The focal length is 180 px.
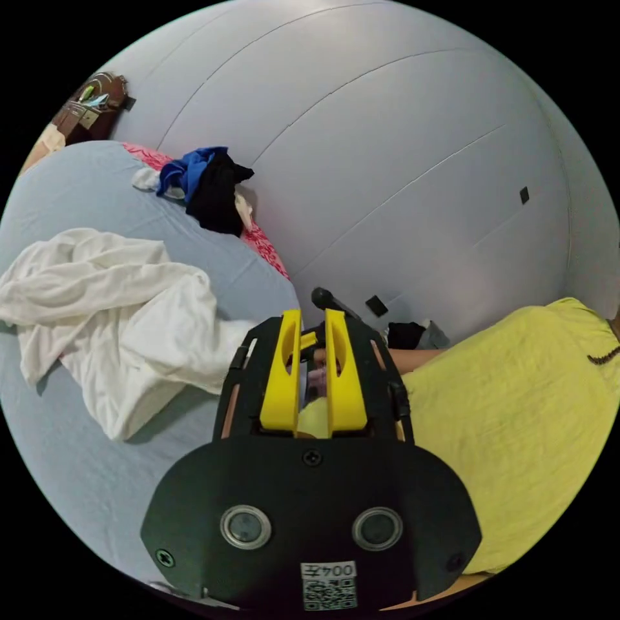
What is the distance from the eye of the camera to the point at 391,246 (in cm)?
104.8

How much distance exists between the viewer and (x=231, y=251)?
2.109 ft

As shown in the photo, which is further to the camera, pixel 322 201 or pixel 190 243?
pixel 322 201

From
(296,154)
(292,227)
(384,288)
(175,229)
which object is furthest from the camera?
(384,288)

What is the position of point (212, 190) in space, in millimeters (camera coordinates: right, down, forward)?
(-390, -482, 533)

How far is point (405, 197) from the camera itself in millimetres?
834

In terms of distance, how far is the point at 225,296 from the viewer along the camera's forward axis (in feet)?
1.679

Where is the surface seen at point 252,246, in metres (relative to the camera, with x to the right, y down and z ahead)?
(-0.291, -0.331, 0.793)

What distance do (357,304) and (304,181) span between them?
923 mm

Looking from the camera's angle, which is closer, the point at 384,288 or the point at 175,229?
the point at 175,229

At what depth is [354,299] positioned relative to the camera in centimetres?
134.0

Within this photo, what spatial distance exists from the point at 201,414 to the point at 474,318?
2157 millimetres

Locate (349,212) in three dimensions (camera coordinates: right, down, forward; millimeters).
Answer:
(199, -596, 929)

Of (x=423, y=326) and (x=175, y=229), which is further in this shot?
(x=423, y=326)

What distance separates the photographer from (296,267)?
118.0 cm

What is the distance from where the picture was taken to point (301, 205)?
2.994ft

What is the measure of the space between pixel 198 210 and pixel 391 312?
1439mm

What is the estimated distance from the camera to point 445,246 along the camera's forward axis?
3.285 feet

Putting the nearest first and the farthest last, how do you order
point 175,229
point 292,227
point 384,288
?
1. point 175,229
2. point 292,227
3. point 384,288

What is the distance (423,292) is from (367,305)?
0.467m

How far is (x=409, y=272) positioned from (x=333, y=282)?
21.83 inches

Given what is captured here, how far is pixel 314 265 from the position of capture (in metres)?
1.166

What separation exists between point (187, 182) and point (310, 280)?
0.931 meters
